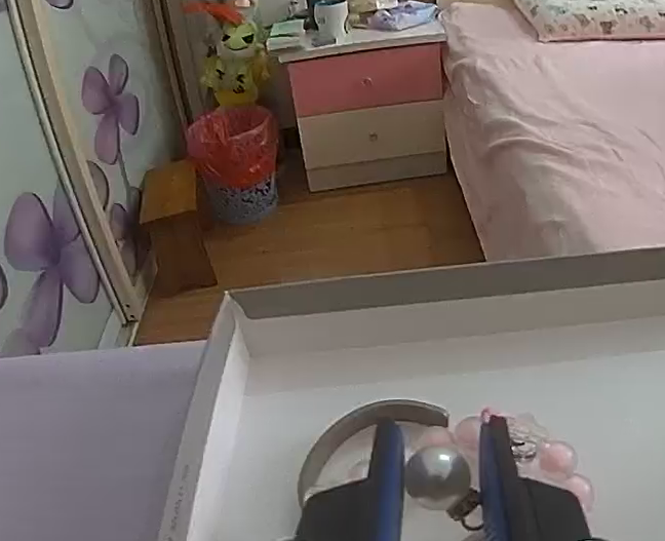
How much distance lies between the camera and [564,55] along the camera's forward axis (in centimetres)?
139.4

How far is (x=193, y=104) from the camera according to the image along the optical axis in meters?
2.070

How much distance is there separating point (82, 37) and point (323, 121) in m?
0.741

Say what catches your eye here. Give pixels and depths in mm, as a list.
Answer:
- pink bed (651, 150): 975 mm
- bedside table (368, 109): 1774 mm
- large grey pearl pendant (437, 475): 121 mm
- white tray (651, 288): 234 mm

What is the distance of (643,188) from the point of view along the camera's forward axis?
88.2 cm

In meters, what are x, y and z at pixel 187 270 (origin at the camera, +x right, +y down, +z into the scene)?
(-0.379, -0.001, 1.613)

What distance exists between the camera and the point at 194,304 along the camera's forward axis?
1585mm

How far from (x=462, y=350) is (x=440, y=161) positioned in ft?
5.498

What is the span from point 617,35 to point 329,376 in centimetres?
155.1

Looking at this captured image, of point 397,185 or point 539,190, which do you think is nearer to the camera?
point 539,190

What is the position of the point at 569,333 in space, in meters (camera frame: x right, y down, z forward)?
(0.094, 0.025, 0.238)

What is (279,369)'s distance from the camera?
0.250 metres

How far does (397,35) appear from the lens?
1.675 m

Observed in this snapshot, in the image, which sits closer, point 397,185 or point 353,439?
point 353,439

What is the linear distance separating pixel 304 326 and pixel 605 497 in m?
0.132

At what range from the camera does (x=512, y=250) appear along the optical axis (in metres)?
1.107

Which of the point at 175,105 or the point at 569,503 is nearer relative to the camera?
the point at 569,503

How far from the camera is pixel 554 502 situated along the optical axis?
8.3cm
